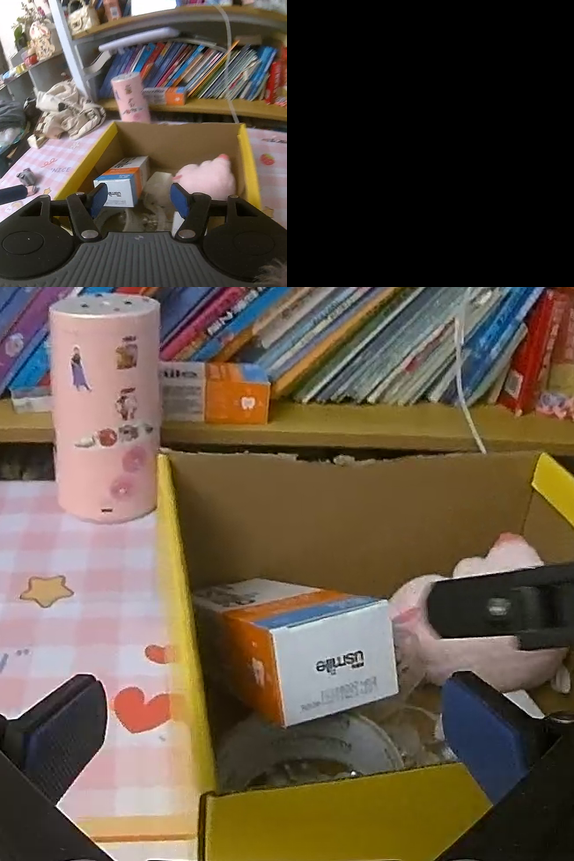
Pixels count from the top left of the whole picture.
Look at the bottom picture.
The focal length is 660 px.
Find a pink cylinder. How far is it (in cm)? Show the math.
Pixel: (103, 409)
Endpoints: (52, 410), (163, 407)
Size in the image = sqrt((163 - 52)^2 + (410 - 407)^2) = 111 px
Real size ≈ 8.5 cm
Depth = focal length * real size / size in the image = 660 * 8.5 / 111 = 50.5 cm
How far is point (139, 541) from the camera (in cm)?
49.2
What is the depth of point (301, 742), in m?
0.284
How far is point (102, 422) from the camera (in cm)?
46.4
